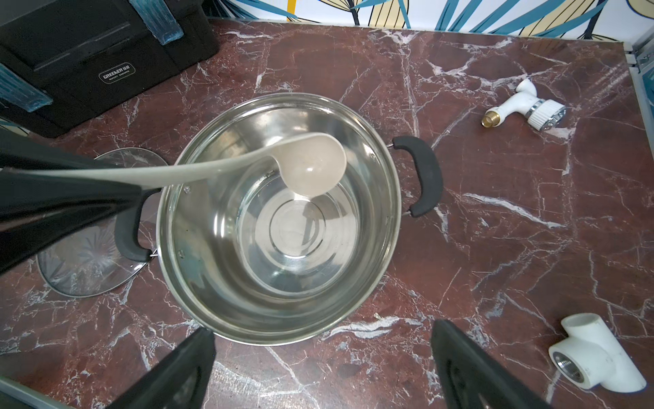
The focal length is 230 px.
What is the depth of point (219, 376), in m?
0.298
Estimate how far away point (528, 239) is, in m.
0.313
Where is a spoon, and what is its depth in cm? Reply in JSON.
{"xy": [310, 155], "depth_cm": 28.2}
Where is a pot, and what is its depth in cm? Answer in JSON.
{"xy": [273, 260], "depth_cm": 33.9}
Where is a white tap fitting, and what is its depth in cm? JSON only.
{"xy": [543, 112], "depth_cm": 33.9}
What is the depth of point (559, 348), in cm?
25.5
